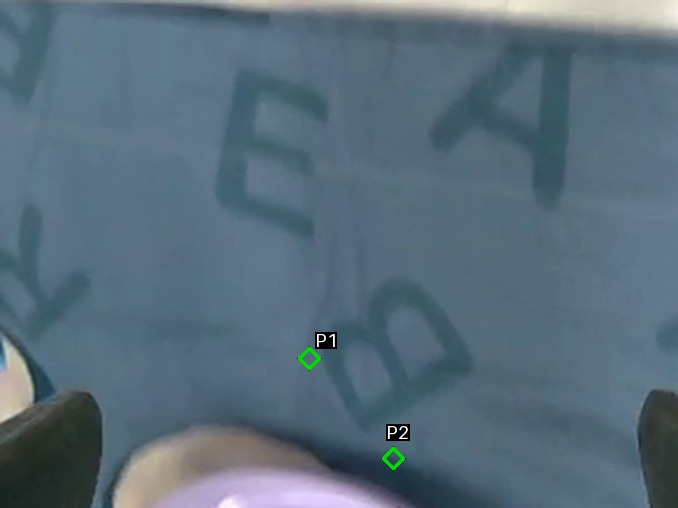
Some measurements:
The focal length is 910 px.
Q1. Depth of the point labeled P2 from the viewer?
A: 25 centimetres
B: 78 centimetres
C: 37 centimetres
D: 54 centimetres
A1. C

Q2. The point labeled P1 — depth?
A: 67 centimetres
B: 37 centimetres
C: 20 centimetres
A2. B

